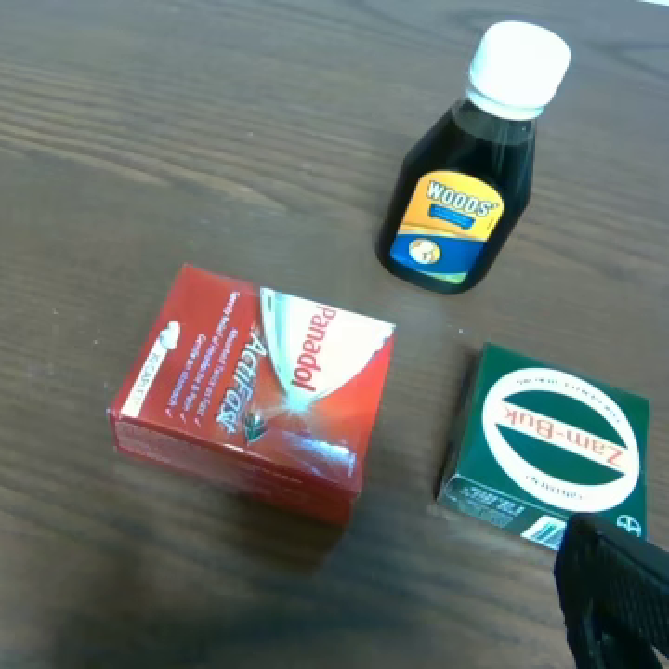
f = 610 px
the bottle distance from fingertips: 18.7 centimeters
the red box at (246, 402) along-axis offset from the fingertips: 10.3 centimeters
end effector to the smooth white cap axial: 15.4 centimeters
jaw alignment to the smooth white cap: 9.0 centimeters to the right, 6.8 centimeters up
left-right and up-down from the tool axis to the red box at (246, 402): 0.3 centimeters to the left, 3.8 centimeters down
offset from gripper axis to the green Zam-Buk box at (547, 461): 10.1 centimeters to the right, 5.8 centimeters down
